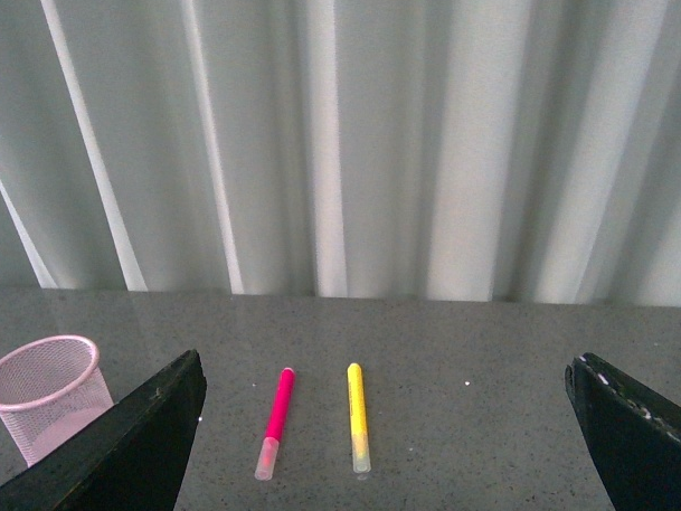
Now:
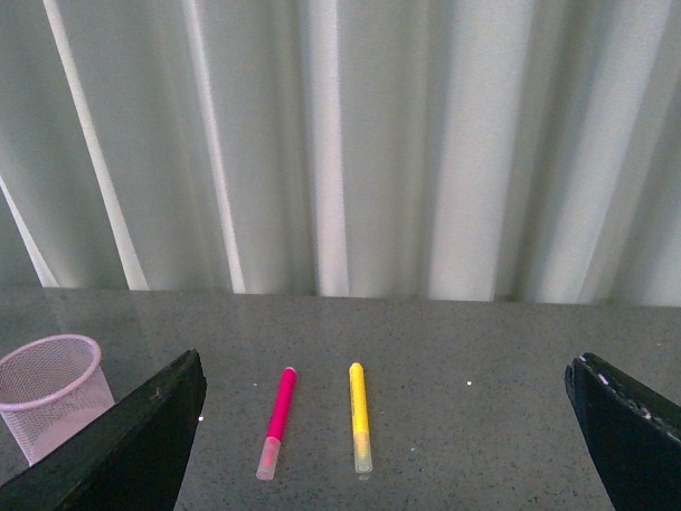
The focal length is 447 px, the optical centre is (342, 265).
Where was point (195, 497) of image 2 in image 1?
[193, 497]
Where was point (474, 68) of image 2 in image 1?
[472, 69]
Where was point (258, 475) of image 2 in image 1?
[257, 475]
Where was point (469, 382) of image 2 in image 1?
[467, 383]
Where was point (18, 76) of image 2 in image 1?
[16, 78]
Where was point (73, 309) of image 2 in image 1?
[71, 310]
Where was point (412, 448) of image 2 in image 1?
[410, 449]
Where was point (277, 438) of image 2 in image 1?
[276, 439]
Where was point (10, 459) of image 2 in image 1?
[9, 459]
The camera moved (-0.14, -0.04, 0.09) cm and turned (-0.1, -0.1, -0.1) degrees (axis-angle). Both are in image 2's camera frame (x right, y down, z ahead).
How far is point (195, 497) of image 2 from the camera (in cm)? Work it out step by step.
Same point in image 1: (193, 497)
Lens distortion: small
With the camera's turn undone = (193, 497) rotated by (0.1, 0.1, 0.1) degrees = (194, 496)
Parallax in x = 194 - 195 = -1 px, too small to triangulate
Estimated depth ≈ 38.1 cm
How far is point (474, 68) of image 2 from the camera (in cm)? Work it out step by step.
Same point in image 1: (472, 69)
Lens distortion: small
With the camera's turn undone = (472, 69) rotated by (0.1, 0.1, 0.1) degrees = (473, 68)
Parallax in x = 473 - 474 = -1 px, too small to triangulate
Estimated depth ≈ 47.8 cm
